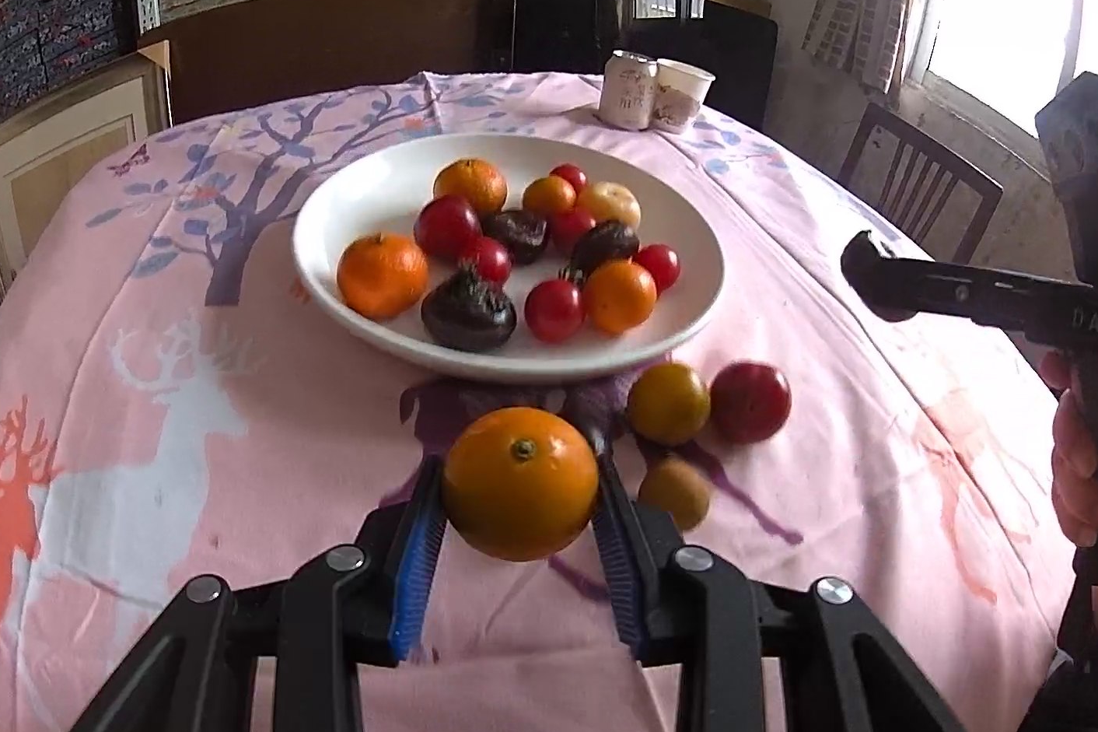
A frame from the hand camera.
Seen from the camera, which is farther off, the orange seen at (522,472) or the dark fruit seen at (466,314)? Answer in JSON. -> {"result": "dark fruit"}
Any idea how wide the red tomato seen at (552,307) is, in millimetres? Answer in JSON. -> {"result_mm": 28}
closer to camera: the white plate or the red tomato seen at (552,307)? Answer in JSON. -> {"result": "red tomato"}
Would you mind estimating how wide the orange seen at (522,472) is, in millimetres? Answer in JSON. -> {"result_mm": 33}
